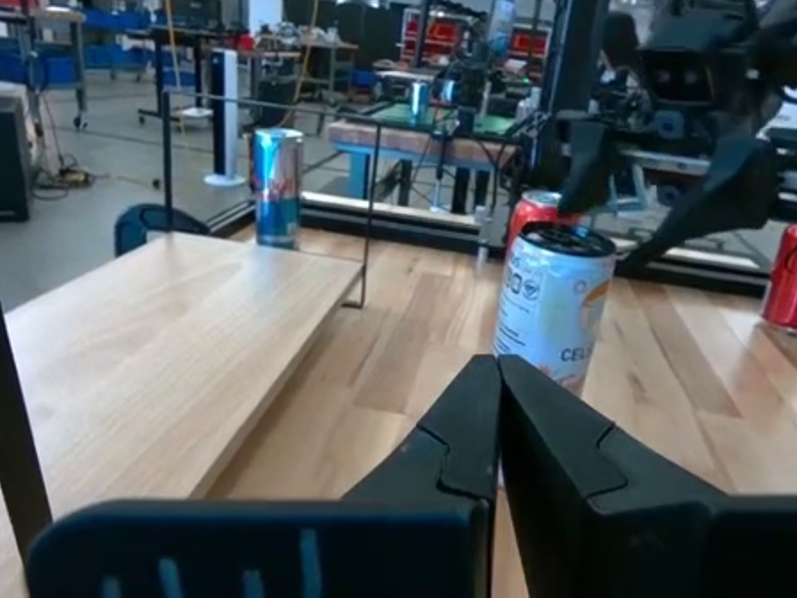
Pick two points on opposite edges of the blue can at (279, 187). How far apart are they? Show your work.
Physical size ≈ 5.5 cm
Endpoints: (252, 186), (300, 189)
Apparent size = √((300 − 252)² + (189 − 186)²) = 48 px
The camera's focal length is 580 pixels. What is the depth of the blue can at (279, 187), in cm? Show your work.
Depth = focal length × physical size / apparent size = 580 × 5.5 / 48 = 66.5 cm
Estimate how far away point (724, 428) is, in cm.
44.8
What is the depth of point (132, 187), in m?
3.97
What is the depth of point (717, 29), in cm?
35.7
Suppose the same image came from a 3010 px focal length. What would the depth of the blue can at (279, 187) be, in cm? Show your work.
Depth = focal length × physical size / apparent size = 3010 × 5.5 / 48 = 344.9 cm
